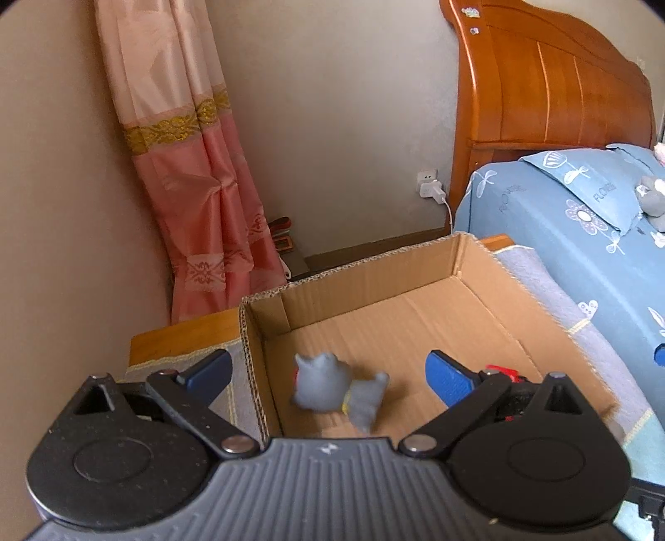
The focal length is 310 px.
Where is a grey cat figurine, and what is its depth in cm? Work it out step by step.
Position in the image: (326, 385)
Edge pixels: (296, 373), (380, 404)
Size in the image = sqrt((380 - 296)**2 + (404 - 373)**2) = 90 px
Real size ~ 6.7 cm
Depth = focal length * real size / size in the image = 310 * 6.7 / 90 = 23.1 cm
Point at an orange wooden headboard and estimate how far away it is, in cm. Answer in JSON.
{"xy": [543, 81], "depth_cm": 71.0}
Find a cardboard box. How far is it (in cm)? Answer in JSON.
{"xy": [389, 308], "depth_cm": 33.0}
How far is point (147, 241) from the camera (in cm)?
57.9
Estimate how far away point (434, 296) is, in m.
0.336
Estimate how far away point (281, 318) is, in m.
0.298
